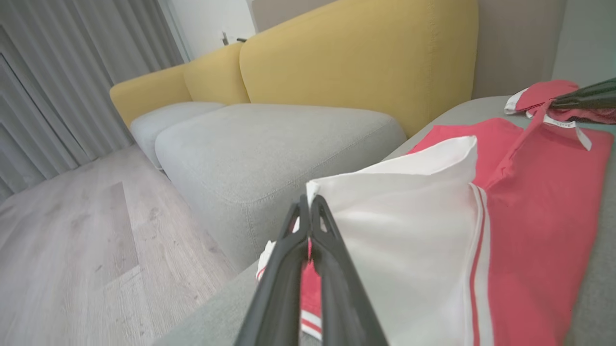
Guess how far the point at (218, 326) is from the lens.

206 millimeters

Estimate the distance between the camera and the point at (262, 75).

1199 millimeters

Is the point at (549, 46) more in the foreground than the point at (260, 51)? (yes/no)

yes

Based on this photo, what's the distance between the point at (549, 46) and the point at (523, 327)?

901 millimeters

